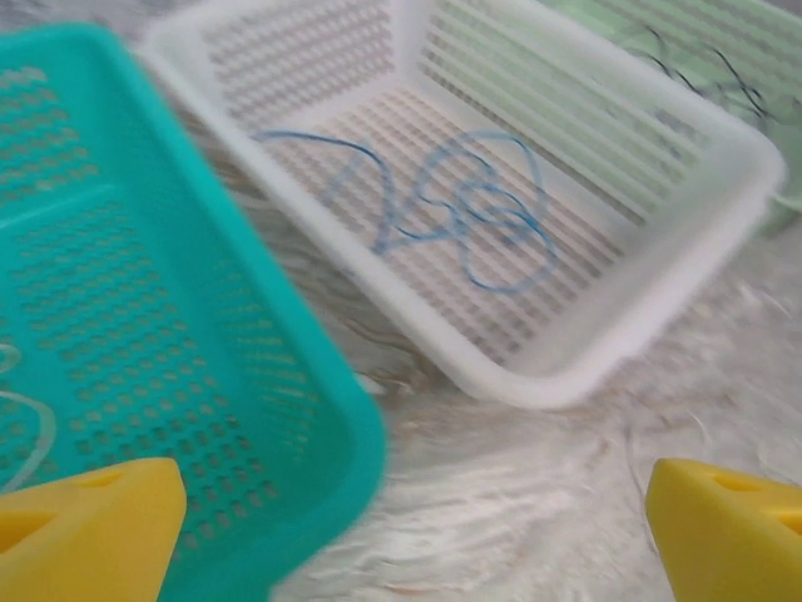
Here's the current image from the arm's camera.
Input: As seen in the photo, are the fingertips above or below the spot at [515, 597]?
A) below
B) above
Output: B
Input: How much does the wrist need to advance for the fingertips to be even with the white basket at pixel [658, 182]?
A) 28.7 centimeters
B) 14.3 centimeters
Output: A
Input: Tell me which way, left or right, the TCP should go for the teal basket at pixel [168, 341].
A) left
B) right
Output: A
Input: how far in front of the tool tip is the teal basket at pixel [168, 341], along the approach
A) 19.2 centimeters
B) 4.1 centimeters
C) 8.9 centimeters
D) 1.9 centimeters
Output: A
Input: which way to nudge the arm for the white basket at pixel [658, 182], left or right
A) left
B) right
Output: B
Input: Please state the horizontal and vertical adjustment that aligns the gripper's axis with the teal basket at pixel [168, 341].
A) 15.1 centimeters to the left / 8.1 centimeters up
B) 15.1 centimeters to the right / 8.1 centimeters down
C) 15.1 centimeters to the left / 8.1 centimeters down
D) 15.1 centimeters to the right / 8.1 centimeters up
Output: C
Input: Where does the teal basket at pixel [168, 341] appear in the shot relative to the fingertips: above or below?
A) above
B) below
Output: A
